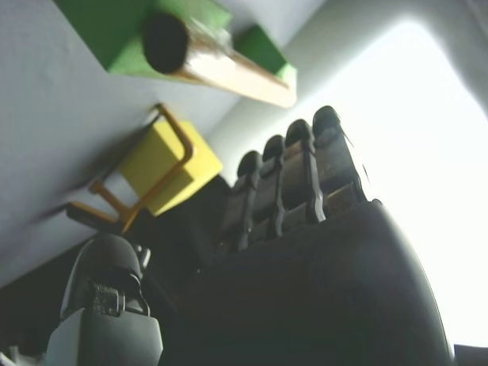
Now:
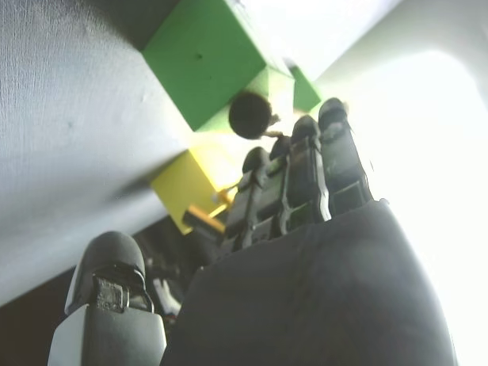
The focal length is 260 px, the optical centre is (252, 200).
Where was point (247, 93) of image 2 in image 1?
[159, 12]
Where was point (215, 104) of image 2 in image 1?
[123, 31]
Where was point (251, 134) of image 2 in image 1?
[169, 64]
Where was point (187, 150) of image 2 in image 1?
[151, 127]
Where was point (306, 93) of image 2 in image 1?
[269, 52]
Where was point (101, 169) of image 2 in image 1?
[44, 142]
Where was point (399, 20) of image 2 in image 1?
out of view
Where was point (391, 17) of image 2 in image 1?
out of view
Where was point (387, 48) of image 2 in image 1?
[358, 7]
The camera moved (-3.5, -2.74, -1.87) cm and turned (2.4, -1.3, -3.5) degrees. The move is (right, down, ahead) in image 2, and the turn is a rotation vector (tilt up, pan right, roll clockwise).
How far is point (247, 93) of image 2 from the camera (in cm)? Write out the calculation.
In image 1: (159, 12)
Lens distortion: small
Without the rotation = (159, 12) rotated by (-2.4, 1.3, 3.5) degrees = (179, 24)
Shift in y = 24 - 93 = -69 px
Pixels from centre = 24 - 200 = -176 px
Depth = (focal length × move down - pixels from centre × move ahead) / shift = (260 × (-2.74) - (-176) × (-1.87)) / (-69) = (-712.4 - 329.12) / (-69) = -1041.52 / (-69) = 15.1 cm
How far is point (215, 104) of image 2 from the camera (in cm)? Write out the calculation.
In image 1: (123, 31)
Lens distortion: small
Without the rotation = (123, 31) rotated by (-2.4, 1.3, 3.5) degrees = (143, 41)
Shift in x = 143 - 215 = -72 px
Pixels from centre = 143 - 252 = -109 px
Depth = (focal length × move right - pixels from centre × move ahead) / shift = (260 × (-3.5) - (-109) × (-1.87)) / (-72) = (-910 - 203.83) / (-72) = -1113.83 / (-72) = 15.5 cm
